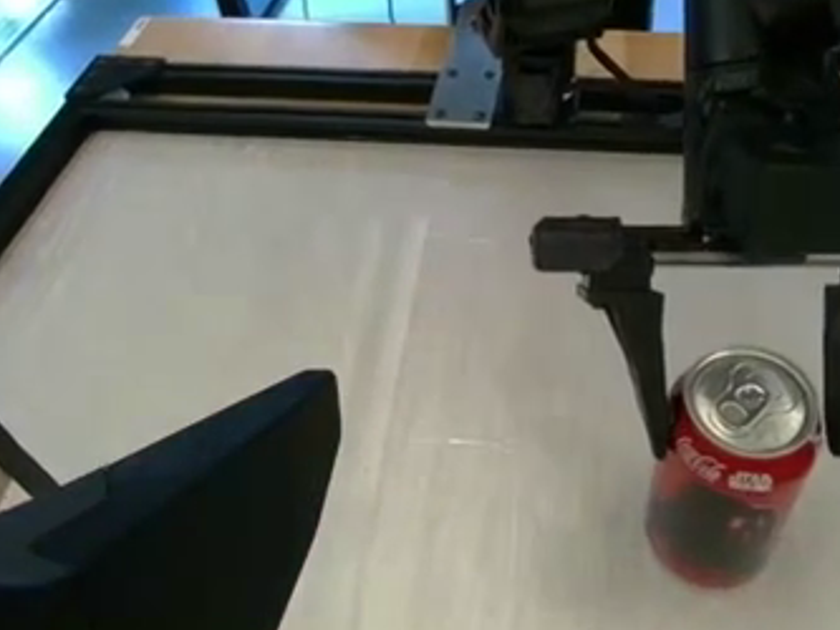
- In this camera frame, is the red Coca-Cola can above or below where the gripper is pointing, i.e. should it move up or down?
= down
- how far away is the red Coca-Cola can from the camera in this shot
Give it in centimeters. Leave out the unit.
= 32.1
- Is the red Coca-Cola can left or right of the robot hand?
= right
